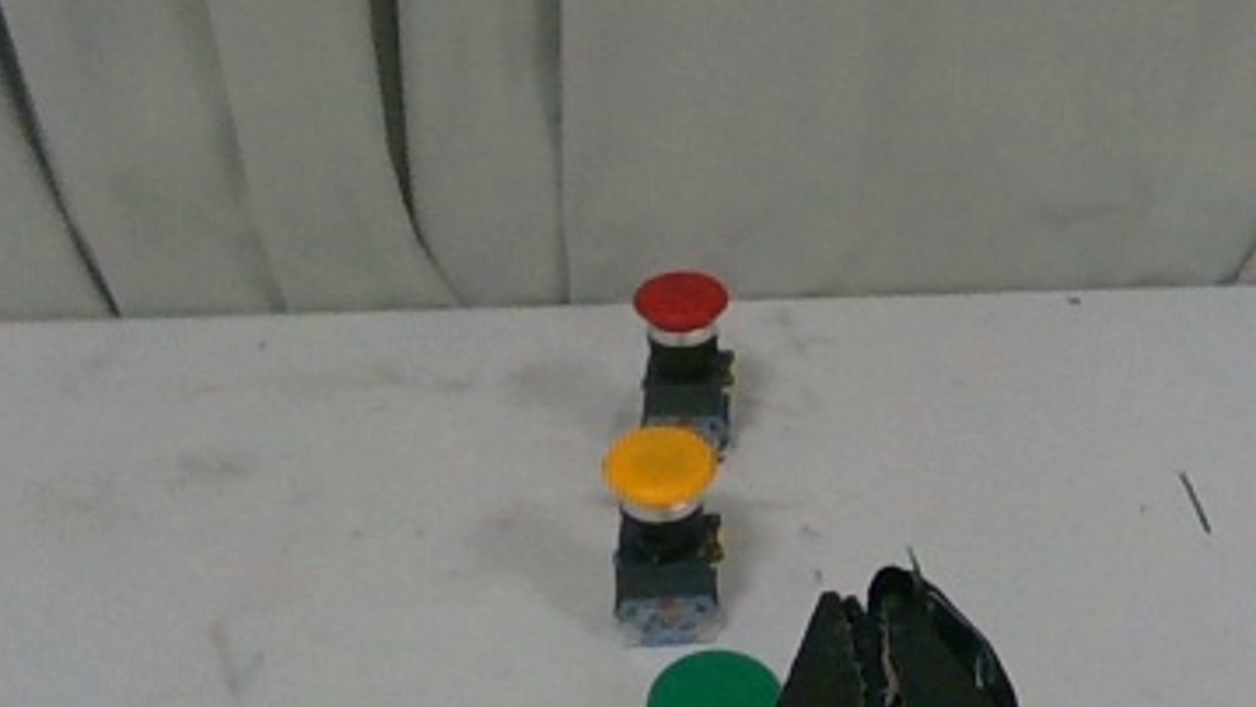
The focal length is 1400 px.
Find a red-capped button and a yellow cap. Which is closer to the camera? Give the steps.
Red-capped button: pixel (680, 306), depth ≈ 56.0 cm
Yellow cap: pixel (659, 467), depth ≈ 47.2 cm
Compare the depths: 47.2 < 56.0
Closer: yellow cap
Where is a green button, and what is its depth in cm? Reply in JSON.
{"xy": [711, 701], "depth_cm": 38.4}
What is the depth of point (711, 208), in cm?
66.0
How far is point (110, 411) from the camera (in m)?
0.64
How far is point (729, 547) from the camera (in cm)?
54.8
